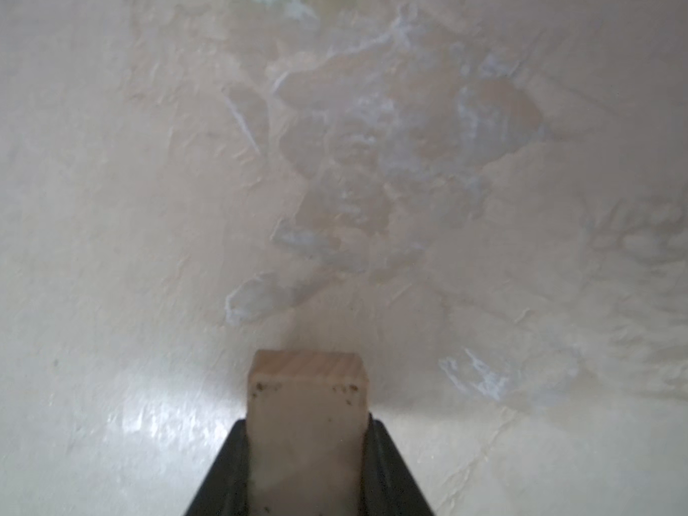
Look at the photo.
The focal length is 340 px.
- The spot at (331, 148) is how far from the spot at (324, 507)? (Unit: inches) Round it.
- Approximately 4 inches.
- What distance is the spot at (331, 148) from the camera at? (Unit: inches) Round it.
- Approximately 4 inches.
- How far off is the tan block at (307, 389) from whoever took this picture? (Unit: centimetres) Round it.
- Approximately 8 centimetres.
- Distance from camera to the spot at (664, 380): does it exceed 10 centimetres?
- Yes.
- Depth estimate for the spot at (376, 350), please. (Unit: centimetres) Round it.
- Approximately 12 centimetres.
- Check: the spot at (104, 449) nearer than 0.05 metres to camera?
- No.
